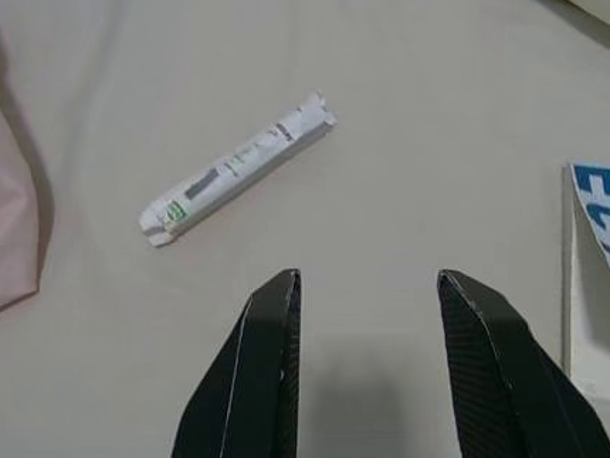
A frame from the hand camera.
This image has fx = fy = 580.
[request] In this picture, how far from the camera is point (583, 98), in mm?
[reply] 386 millimetres
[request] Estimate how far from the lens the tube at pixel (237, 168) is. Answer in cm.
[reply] 37.1 centimetres
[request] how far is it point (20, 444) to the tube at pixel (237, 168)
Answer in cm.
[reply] 20.1 centimetres
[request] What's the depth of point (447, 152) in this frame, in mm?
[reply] 379 millimetres
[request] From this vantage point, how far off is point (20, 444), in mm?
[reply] 326 millimetres
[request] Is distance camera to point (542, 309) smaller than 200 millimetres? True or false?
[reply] false
